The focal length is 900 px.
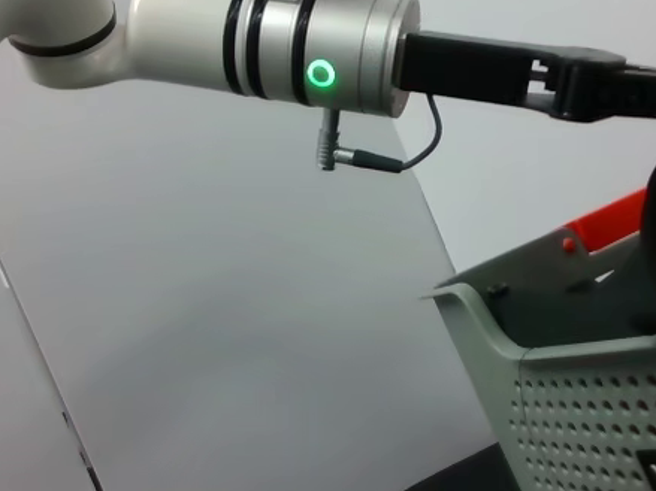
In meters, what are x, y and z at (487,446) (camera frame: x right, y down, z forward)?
(0.159, 0.201, 0.895)

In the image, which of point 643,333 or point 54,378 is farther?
point 54,378

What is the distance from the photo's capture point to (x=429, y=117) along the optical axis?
0.87m

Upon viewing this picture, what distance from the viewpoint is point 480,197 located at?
2.772 feet

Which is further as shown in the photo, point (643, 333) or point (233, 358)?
point (233, 358)

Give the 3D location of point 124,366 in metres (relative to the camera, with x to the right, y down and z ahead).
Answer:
(-0.172, 0.103, 0.768)

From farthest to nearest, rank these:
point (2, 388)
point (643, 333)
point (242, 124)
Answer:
point (242, 124) → point (2, 388) → point (643, 333)

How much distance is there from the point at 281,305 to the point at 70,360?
0.19 meters

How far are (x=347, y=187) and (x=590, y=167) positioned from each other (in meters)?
0.26

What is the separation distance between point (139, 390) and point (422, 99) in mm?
377

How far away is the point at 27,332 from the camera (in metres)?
0.74

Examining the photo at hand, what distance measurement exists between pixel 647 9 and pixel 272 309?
405 mm

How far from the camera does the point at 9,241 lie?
74.7 cm

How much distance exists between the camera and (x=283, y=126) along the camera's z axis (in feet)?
2.85

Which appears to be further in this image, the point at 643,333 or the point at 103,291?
the point at 103,291

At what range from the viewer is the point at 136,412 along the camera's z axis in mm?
765

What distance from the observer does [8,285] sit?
741mm

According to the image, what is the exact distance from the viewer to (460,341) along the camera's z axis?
45.6cm

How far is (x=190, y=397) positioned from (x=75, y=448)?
0.10m

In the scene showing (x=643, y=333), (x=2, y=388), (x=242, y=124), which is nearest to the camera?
(x=643, y=333)

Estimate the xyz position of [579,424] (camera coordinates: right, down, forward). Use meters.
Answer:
(0.108, 0.077, 0.387)

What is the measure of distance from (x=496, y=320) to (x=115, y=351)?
43.5 cm

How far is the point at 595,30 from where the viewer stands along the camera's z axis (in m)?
0.67
